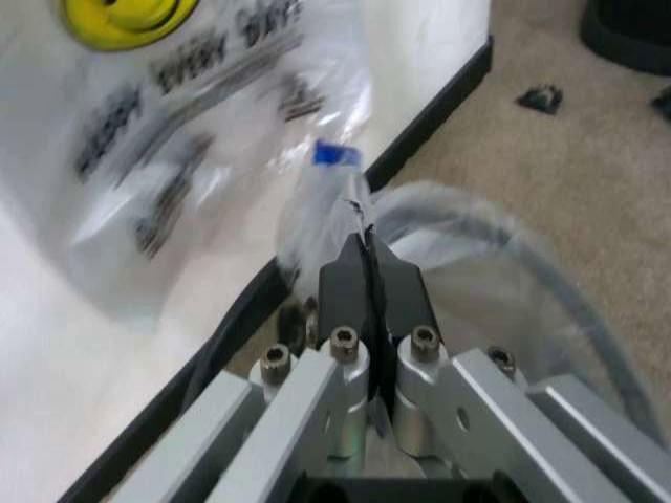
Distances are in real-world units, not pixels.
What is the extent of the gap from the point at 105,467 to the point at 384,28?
56.6 cm

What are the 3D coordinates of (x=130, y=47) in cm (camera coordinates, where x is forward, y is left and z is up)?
(26.5, 15.9, 12.2)

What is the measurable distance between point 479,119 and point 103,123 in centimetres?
58.2

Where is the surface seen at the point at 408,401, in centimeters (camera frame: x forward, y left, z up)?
(9.3, -2.1, -3.0)

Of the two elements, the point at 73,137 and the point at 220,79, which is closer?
the point at 73,137

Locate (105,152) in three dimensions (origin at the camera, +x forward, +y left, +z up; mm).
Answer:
(268, 180, 61)

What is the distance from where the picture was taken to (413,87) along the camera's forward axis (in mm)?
545

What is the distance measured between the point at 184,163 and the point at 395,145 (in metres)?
0.356

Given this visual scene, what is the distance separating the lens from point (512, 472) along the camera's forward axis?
0.212 ft

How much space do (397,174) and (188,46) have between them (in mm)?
397

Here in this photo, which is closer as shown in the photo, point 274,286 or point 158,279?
point 158,279

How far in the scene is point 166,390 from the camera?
0.456m

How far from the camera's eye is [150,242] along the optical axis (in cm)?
30.4

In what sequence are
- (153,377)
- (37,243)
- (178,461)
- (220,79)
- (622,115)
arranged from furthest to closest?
1. (622,115)
2. (153,377)
3. (220,79)
4. (37,243)
5. (178,461)

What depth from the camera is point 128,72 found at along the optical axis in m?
0.273

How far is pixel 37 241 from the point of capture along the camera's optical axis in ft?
0.734

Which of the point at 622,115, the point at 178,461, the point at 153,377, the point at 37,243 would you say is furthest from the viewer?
the point at 622,115

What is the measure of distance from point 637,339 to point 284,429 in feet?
1.635

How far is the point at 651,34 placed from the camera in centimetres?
55.1

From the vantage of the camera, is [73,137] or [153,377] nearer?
[73,137]

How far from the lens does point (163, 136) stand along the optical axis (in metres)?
0.305

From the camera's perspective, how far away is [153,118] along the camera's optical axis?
0.296m

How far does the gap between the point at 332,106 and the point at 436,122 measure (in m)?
0.339
